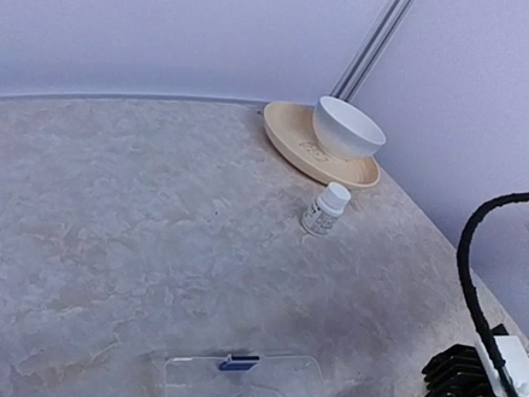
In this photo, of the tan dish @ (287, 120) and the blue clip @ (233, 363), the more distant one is the tan dish.
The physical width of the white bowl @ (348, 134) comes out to 10.6 cm.
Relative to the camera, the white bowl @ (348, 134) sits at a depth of 57.6 cm.
